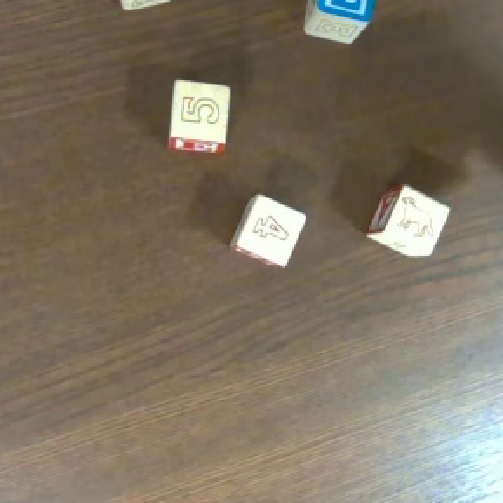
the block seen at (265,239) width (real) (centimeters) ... 3.2
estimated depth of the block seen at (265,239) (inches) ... 11.9
